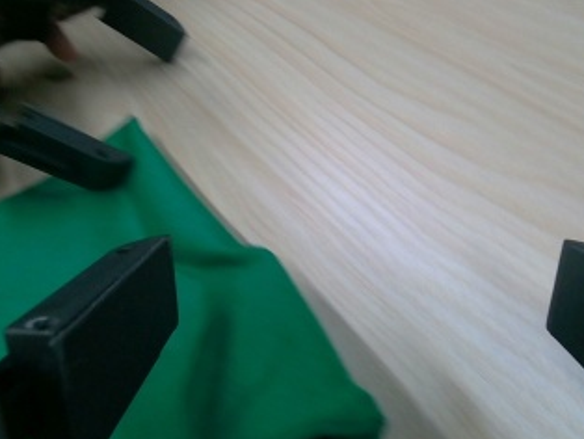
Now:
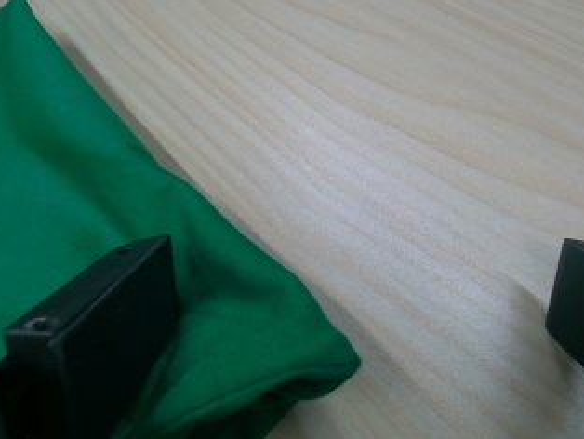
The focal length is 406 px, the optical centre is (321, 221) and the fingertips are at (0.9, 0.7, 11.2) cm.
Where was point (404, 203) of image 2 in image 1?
[491, 256]
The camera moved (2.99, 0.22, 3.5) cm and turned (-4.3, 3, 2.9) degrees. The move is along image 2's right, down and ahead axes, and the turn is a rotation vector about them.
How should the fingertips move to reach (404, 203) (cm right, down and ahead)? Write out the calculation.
In image 1: (491, 256)
Lens distortion: small
Without the rotation = (491, 256) rotated by (4.3, -3, -2.9) degrees = (467, 217)
Parallax in x = 467 - 404 = 63 px
Pixels from centre = 467 - 321 = 146 px
Depth = (focal length × move right - pixels from centre × move ahead) / parallax = (406 × 2.99 - 146 × 3.5) / 63 = (1213.94 - 511) / 63 = 702.94 / 63 = 11.2 cm
Right of the camera = (x - centre x) × depth / focal length = (404 - 321) × 11.2 / 406 = 2.3 cm
Down from the camera = (y - centre y) × depth / focal length = (203 - 221) × 11.2 / 406 = -0.5 cm
Offset = (right, down, depth) - fingertips = (2.3, -0.5, 11.2) - (0.9, 0.7, 11.2) = (1.4, -1.2, 0.0) cm
Between the fingers? maybe
